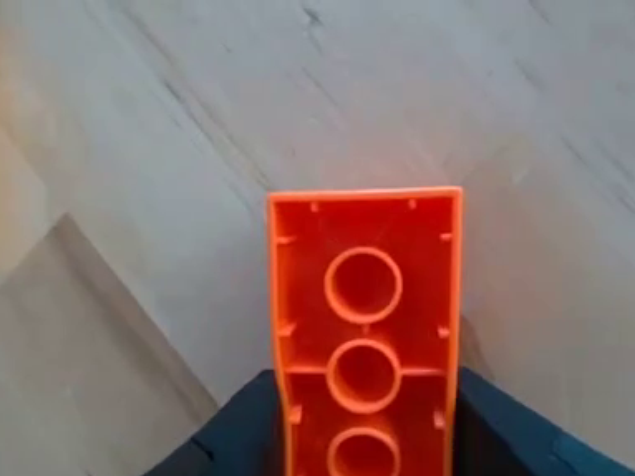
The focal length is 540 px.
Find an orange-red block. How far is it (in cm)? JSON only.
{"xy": [365, 242], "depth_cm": 8.8}
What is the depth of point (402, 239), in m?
0.086
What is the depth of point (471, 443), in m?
0.080
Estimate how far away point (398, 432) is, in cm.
9.0
